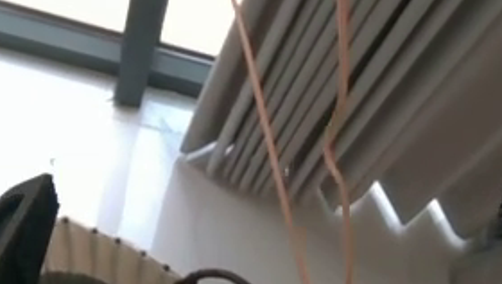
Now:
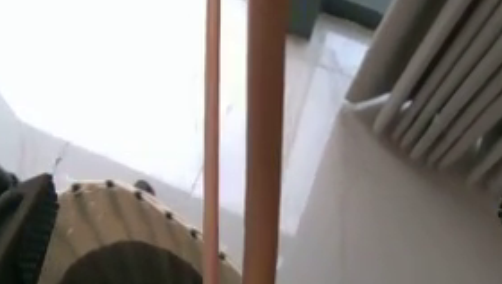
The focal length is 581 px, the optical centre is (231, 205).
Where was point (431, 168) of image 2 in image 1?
[255, 196]
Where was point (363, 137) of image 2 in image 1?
[199, 179]
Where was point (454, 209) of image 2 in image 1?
[278, 227]
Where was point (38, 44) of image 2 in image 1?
out of view
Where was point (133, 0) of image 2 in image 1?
out of view
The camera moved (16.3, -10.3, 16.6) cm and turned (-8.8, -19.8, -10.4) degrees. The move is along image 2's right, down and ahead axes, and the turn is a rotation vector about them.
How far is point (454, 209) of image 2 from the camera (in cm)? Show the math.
In image 1: (278, 227)
Lens distortion: small
Without the rotation = (278, 227) rotated by (8.8, 19.8, 10.4) degrees = (498, 163)
Shift in y = 163 − 209 = -46 px
Pixels from centre = 163 − 205 = -42 px
Depth = (focal length × move down − pixels from centre × move ahead) / shift = (581 × (-10.3) − (-42) × 16.6) / (-46) = (-5984.3 − (-697.2)) / (-46) = -5287.1 / (-46) = 114.9 cm
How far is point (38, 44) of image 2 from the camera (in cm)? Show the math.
In image 1: out of view, so can't triangulate
Depth by eye ≈ 107.7 cm
